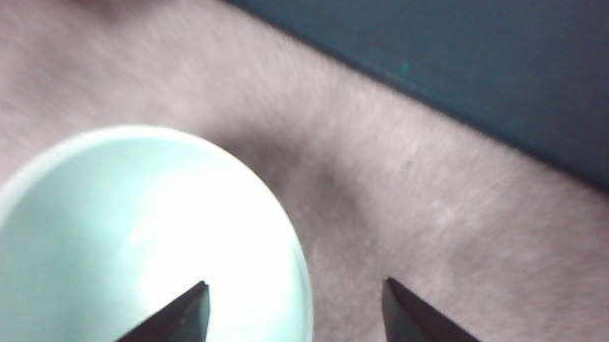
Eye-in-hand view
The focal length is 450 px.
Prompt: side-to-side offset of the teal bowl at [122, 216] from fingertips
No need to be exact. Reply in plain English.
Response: I need to move sideways to line up with the teal bowl at [122, 216], and the move is 7 cm to the left.

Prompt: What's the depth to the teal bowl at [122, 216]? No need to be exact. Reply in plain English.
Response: The camera is separated from the teal bowl at [122, 216] by 19 cm.

